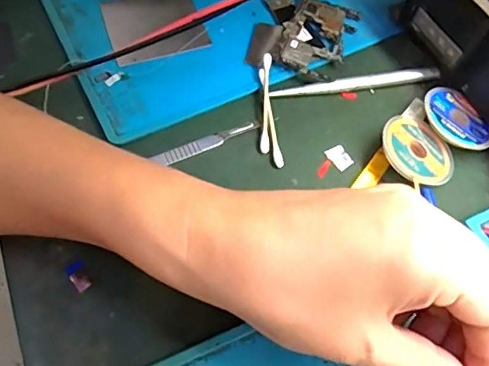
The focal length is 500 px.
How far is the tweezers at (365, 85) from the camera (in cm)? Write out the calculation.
Opposite edges: (268, 94), (439, 72)
True size across the view ≈ 11.3 cm
Size in the image = √((439 − 268)² + (94 − 72)²) = 172 px
Distance = focal length × true size / size in the image = 500 × 11.3 / 172 = 32.8 cm
